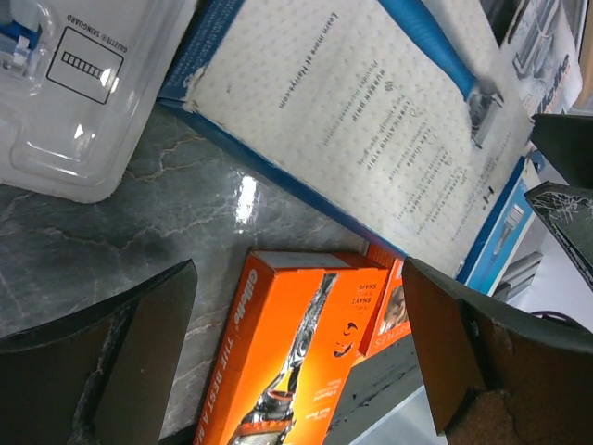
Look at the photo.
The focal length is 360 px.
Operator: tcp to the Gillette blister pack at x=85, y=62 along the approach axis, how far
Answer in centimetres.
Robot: 2.5
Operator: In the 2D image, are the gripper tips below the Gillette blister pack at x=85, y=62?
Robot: yes
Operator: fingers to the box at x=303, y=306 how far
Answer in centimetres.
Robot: 4.6
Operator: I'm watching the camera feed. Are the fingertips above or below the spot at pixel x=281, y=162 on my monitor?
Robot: below
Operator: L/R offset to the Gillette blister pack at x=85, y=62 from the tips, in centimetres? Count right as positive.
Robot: -6.3
